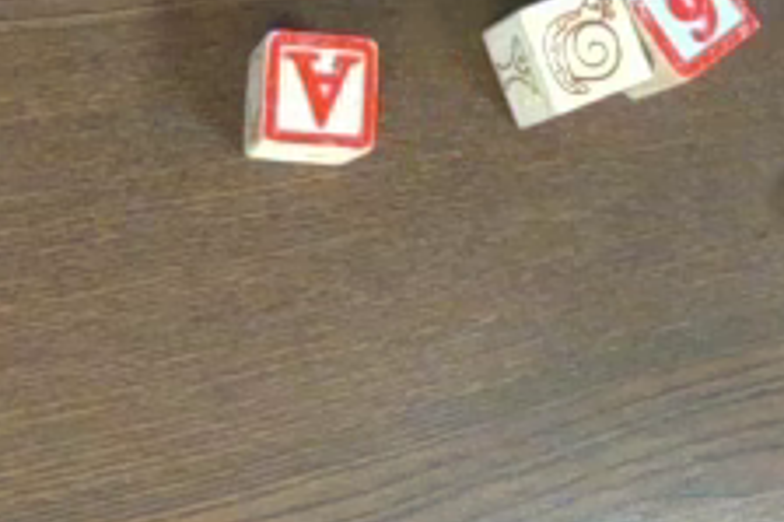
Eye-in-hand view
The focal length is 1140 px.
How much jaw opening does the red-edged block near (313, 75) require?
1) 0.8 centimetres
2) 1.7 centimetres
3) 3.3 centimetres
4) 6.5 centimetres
3)

